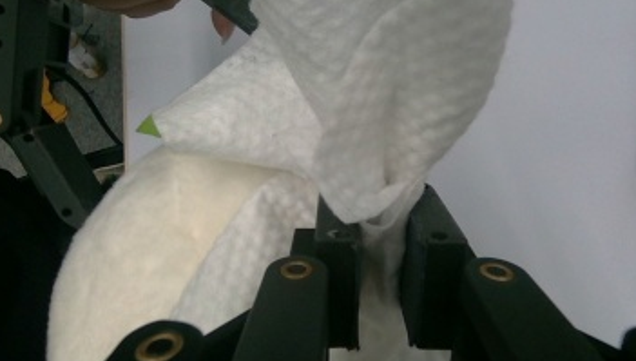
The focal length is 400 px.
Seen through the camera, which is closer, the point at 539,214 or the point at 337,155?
the point at 337,155

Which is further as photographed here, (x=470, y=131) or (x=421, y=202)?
(x=470, y=131)

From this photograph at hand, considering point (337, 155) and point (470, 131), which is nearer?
point (337, 155)

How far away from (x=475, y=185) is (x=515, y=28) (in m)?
0.140

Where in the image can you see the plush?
(149, 240)

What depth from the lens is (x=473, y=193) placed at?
25.8 cm

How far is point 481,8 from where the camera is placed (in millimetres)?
66

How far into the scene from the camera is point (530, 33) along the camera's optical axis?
0.299 metres

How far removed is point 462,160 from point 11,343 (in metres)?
0.358

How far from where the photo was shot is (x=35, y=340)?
31.2cm

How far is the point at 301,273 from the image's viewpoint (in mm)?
72

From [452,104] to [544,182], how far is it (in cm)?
22.1

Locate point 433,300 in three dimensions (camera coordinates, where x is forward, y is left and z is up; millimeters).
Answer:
(75, -23, -23)

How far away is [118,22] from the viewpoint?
4.106 ft

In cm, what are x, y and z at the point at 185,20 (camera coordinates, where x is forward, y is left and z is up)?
(33.8, 11.2, 13.6)

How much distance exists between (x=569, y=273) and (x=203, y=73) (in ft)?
0.963

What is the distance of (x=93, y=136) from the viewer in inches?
43.75

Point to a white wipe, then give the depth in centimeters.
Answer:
(383, 77), 7.0 centimeters

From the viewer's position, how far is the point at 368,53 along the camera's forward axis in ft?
0.225
